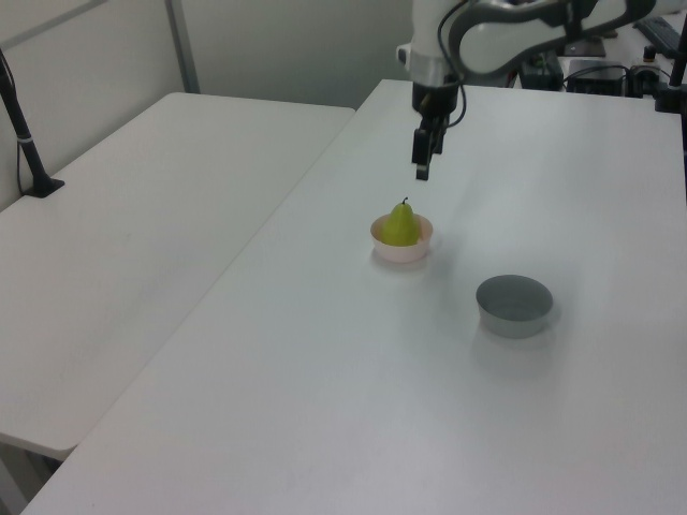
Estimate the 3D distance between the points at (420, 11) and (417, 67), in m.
0.086
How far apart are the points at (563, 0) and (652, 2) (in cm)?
10.6
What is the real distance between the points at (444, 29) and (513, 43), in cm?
13.7
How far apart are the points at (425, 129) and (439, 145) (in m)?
0.126
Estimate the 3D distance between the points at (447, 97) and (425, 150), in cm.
9.0
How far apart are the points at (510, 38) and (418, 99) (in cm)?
22.5
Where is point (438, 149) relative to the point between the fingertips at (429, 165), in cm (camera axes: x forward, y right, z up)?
2.4, 1.9, 3.3
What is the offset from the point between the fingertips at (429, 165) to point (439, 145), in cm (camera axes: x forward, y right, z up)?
1.8, 2.0, 3.9
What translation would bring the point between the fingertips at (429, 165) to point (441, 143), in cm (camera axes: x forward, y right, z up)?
1.3, 2.3, 4.2
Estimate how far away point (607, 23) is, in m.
0.825
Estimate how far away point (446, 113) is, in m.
1.060
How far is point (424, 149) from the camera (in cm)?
106.3
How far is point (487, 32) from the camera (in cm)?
85.8
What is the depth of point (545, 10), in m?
0.833
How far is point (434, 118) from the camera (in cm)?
106.2
